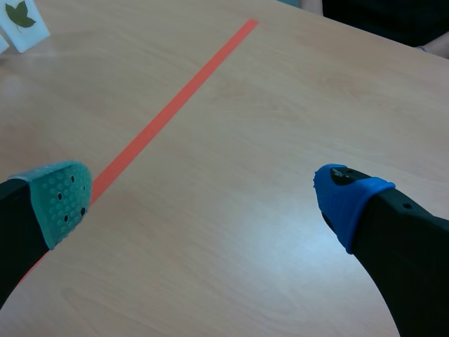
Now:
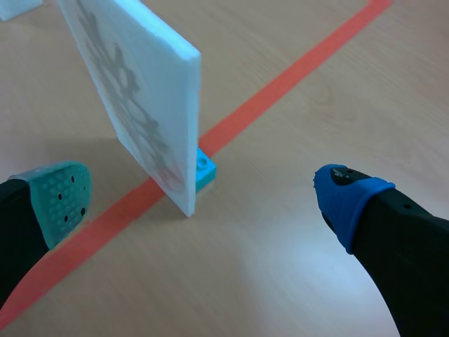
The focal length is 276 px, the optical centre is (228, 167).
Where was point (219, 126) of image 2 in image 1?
[161, 114]
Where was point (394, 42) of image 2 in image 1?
[263, 46]
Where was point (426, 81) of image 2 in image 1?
[285, 65]
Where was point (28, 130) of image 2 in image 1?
[36, 139]
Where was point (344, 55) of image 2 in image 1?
[233, 59]
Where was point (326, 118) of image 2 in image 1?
[227, 97]
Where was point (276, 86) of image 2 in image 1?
[193, 84]
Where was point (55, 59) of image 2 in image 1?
[40, 93]
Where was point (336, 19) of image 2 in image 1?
[225, 37]
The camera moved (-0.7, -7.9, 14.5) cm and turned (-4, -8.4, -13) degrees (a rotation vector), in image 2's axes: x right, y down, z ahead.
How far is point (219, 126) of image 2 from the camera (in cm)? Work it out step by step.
In image 1: (161, 114)
Lens distortion: small
Without the rotation = (161, 114) rotated by (4, 8.4, 13) degrees = (217, 86)
Shift in y = 86 - 126 = -40 px
Pixels from centre = 86 - 167 = -81 px
Depth = (focal length × move down - pixels from centre × move ahead) / shift = (276 × (-7.9) - (-81) × 14.5) / (-40) = (-2180.4 - (-1174.5)) / (-40) = -1005.9 / (-40) = 25.1 cm
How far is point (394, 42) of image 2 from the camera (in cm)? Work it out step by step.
In image 1: (263, 46)
Lens distortion: small
Without the rotation = (263, 46) rotated by (4, 8.4, 13) degrees = (338, 34)
Shift in x = 338 - 394 = -56 px
Pixels from centre = 338 - 228 = 110 px
Depth = (focal length × move right - pixels from centre × move ahead) / shift = (276 × (-0.7) - 110 × 14.5) / (-56) = (-193.2 - 1595) / (-56) = -1788.2 / (-56) = 31.9 cm
